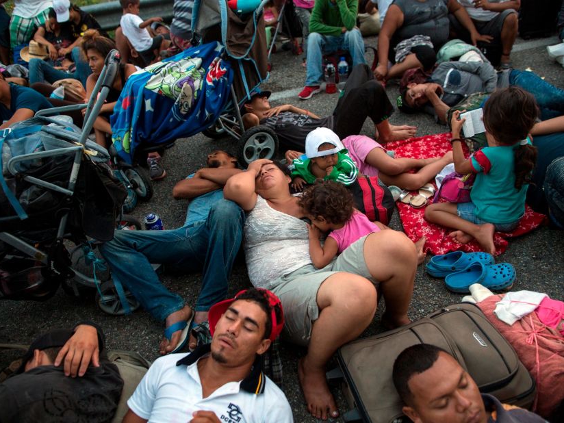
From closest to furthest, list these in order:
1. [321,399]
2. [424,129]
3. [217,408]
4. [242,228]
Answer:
1. [217,408]
2. [321,399]
3. [242,228]
4. [424,129]

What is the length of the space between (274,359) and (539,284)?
1.64m

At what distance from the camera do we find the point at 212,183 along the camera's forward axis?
3.23m

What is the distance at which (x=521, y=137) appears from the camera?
8.33 ft

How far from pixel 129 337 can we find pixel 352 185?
1.74 metres

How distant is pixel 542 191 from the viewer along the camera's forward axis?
2808mm

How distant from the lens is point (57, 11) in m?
6.24

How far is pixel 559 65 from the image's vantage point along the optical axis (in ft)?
15.6

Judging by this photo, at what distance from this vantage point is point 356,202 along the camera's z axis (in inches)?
108

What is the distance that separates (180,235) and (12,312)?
1.32 m

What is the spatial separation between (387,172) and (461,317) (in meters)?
1.54

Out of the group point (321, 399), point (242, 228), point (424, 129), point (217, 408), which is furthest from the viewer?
point (424, 129)

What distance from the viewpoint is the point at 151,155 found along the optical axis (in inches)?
170

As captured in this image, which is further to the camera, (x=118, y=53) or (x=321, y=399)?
(x=118, y=53)

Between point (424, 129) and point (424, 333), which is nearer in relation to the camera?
point (424, 333)

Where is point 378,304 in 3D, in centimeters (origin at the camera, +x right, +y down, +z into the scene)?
(58, 56, 250)

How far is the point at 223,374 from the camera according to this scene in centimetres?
176

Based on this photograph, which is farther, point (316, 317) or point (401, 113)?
point (401, 113)

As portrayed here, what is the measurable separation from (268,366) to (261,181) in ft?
3.85

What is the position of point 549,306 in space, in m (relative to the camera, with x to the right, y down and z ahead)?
(1.24, 0.44, 1.92)

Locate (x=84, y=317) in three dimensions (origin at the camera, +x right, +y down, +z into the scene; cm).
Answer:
(-131, 71, 276)

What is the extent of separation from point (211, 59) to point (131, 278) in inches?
78.6

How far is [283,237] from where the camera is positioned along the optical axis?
8.00ft
